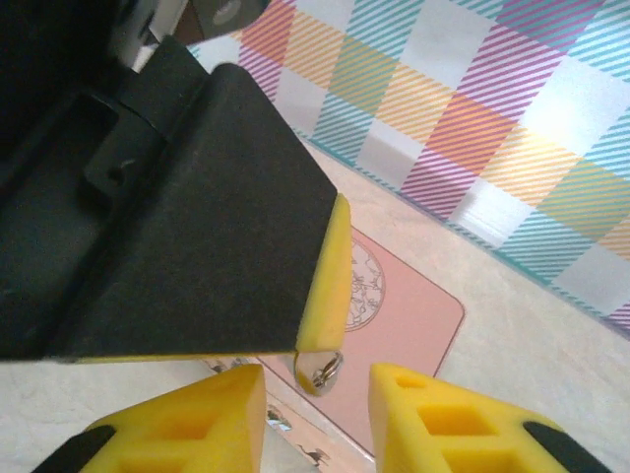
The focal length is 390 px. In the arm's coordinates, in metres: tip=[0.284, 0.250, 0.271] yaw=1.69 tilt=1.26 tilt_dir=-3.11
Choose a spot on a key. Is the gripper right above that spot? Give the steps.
Key: at (321, 371)
Going straight down, the gripper lands at: (316, 383)
Offset right in the image ≈ 0.003 m
Offset up in the image ≈ 0.005 m
Image right, in the arm's axes = (cos(yaw), sin(yaw)) = (cos(1.69), sin(1.69)) = (-0.119, 0.993)
Image up, in the arm's axes = (-sin(yaw), cos(yaw)) = (-0.993, -0.119)
Move = offset right × image right + offset up × image up = 0.003 × (-0.119, 0.993) + 0.005 × (-0.993, -0.119) = (-0.005, 0.002) m
New position = tip + move = (0.284, 0.250) + (-0.005, 0.002) = (0.279, 0.252) m
Length of the move = √((-0.005)² + 0.002²) = 0.005 m
Lined up (within 0.02 m)? 0.005 < 0.02, so yes
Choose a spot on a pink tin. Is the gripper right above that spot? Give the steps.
Pink tin: at (404, 315)
Going straight down, the gripper lands at: (316, 383)
Offset right in the image ≈ 0.129 m
Offset up in the image ≈ 0.150 m
Image right, in the arm's axes = (cos(yaw), sin(yaw)) = (cos(1.69), sin(1.69)) = (-0.119, 0.993)
Image up, in the arm's axes = (-sin(yaw), cos(yaw)) = (-0.993, -0.119)
Move = offset right × image right + offset up × image up = 0.129 × (-0.119, 0.993) + 0.150 × (-0.993, -0.119) = (-0.164, 0.110) m
New position = tip + move = (0.284, 0.250) + (-0.164, 0.110) = (0.120, 0.360) m
Length of the move = √((-0.164)² + 0.110²) = 0.197 m
Lined up (within 0.02 m)? 0.197 ≥ 0.02, so no
